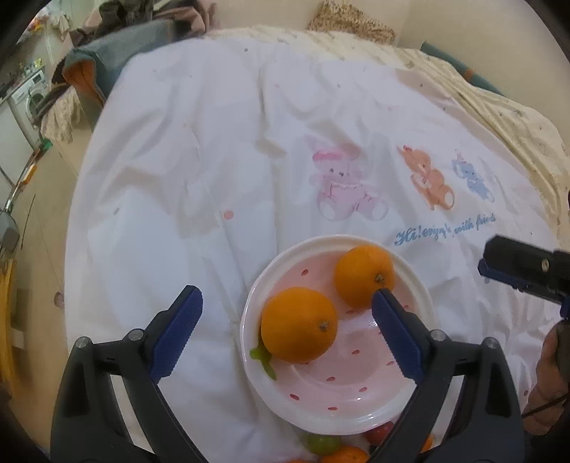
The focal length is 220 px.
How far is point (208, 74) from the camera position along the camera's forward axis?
36.2cm

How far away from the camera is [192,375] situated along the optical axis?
13.8 centimetres

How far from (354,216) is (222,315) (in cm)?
18.7

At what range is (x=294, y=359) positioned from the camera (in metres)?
0.15

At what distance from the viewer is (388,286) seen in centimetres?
17.9

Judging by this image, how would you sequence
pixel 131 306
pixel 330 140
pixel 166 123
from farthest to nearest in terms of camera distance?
1. pixel 330 140
2. pixel 166 123
3. pixel 131 306

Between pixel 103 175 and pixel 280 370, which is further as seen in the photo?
pixel 103 175

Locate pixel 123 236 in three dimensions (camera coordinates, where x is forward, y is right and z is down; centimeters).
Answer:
(18.4, -17.0, 0.8)

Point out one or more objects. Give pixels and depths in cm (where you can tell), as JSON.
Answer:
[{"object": "green grape", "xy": [322, 443]}, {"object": "pink strawberry-pattern plate", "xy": [342, 402], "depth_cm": 15.0}]

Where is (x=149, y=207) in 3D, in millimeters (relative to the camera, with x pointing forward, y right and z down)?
(211, -154, -24)

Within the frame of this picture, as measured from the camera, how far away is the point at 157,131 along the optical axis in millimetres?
250

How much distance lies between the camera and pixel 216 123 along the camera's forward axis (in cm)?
29.5

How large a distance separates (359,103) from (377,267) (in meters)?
0.38

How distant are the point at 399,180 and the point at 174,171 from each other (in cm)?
30.6

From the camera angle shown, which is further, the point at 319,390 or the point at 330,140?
the point at 330,140

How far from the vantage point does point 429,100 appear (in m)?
0.50

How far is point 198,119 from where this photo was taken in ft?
0.96

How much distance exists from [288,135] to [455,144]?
1.384ft
